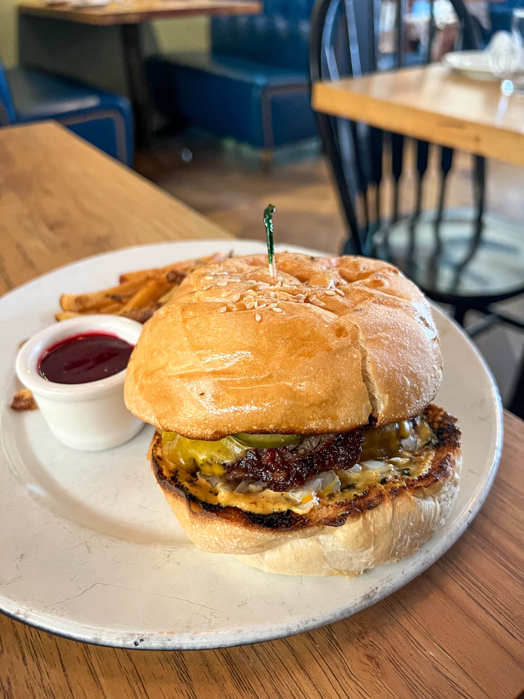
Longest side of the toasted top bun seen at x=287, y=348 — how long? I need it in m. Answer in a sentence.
The object referred to as the toasted top bun seen at x=287, y=348 is roughly 0.112 meters long.
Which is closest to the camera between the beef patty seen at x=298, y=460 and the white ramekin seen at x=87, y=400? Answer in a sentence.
Measured from the camera, the closer of the beef patty seen at x=298, y=460 and the white ramekin seen at x=87, y=400 is the beef patty.
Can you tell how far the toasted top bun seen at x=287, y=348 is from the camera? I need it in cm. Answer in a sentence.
Looking through the camera, the toasted top bun seen at x=287, y=348 is about 28.5 centimeters away.
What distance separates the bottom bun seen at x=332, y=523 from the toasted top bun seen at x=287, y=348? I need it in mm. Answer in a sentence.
The estimated distance from the toasted top bun seen at x=287, y=348 to the bottom bun seen at x=332, y=523 is 63 millimeters.
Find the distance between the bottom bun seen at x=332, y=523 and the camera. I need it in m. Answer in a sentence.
The camera sees the bottom bun seen at x=332, y=523 at a depth of 0.283 meters.
